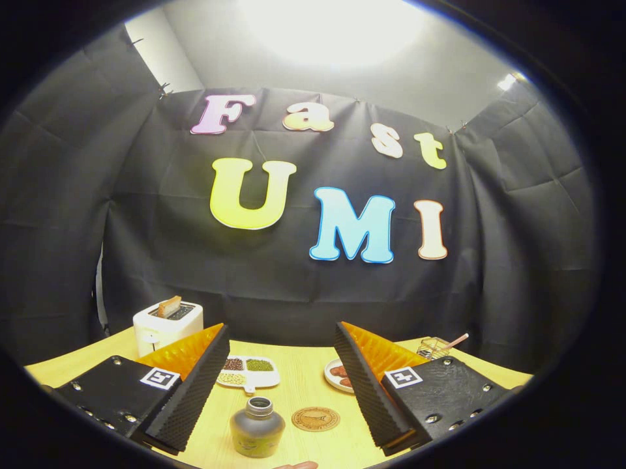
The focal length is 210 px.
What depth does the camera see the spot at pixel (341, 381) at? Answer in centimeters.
36.5 centimeters.

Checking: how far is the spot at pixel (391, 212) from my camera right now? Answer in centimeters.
80.1 centimeters.

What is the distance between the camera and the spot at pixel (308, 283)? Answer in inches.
27.2 inches.

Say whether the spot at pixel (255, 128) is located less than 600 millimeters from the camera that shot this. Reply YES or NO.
NO.

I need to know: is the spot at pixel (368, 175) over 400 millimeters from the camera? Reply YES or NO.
YES.

